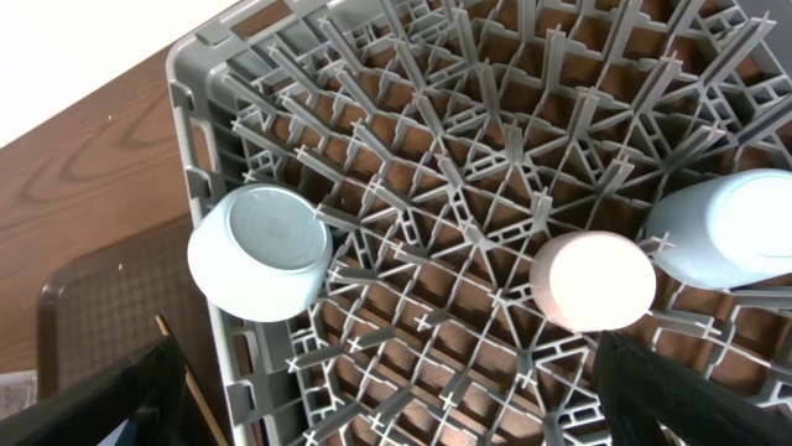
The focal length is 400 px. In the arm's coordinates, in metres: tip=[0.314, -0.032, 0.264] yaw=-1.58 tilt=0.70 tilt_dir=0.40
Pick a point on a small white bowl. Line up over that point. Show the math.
Small white bowl: pixel (260, 248)
Going straight down, the gripper lands at: (490, 321)
Error right in the image ≈ -0.156 m
Error up in the image ≈ 0.054 m
Image right, in the arm's axes = (cos(yaw), sin(yaw)) = (cos(-1.58), sin(-1.58)) = (-0.009, -1.000)
Image up, in the arm's axes = (-sin(yaw), cos(yaw)) = (1.000, -0.009)
Move = error right × image right + error up × image up = -0.156 × (-0.009, -1.000) + 0.054 × (1.000, -0.009) = (0.055, 0.156) m
Goal = tip + move = (0.314, -0.032) + (0.055, 0.156) = (0.369, 0.124) m
Length of the move = √(0.055² + 0.156²) = 0.165 m
Lined up already (within 0.02 m)? 0.165 ≥ 0.02, so no
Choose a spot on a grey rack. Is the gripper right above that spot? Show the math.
Grey rack: pixel (485, 125)
Going straight down, the gripper lands at: (490, 321)
Error right in the image ≈ 0.002 m
Error up in the image ≈ 0.174 m
Image right, in the arm's axes = (cos(yaw), sin(yaw)) = (cos(-1.58), sin(-1.58)) = (-0.009, -1.000)
Image up, in the arm's axes = (-sin(yaw), cos(yaw)) = (1.000, -0.009)
Move = error right × image right + error up × image up = 0.002 × (-0.009, -1.000) + 0.174 × (1.000, -0.009) = (0.174, -0.004) m
Goal = tip + move = (0.314, -0.032) + (0.174, -0.004) = (0.488, -0.036) m
Length of the move = √(0.174² + (-0.004)²) = 0.174 m
Lined up (within 0.02 m)? 0.174 ≥ 0.02, so no
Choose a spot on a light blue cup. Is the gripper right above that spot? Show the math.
Light blue cup: pixel (724, 218)
Going straight down, the gripper lands at: (490, 321)
Error right in the image ≈ 0.136 m
Error up in the image ≈ 0.062 m
Image right, in the arm's axes = (cos(yaw), sin(yaw)) = (cos(-1.58), sin(-1.58)) = (-0.009, -1.000)
Image up, in the arm's axes = (-sin(yaw), cos(yaw)) = (1.000, -0.009)
Move = error right × image right + error up × image up = 0.136 × (-0.009, -1.000) + 0.062 × (1.000, -0.009) = (0.061, -0.137) m
Goal = tip + move = (0.314, -0.032) + (0.061, -0.137) = (0.375, -0.169) m
Length of the move = √(0.061² + (-0.137)²) = 0.150 m
Lined up (within 0.02 m)? 0.150 ≥ 0.02, so no
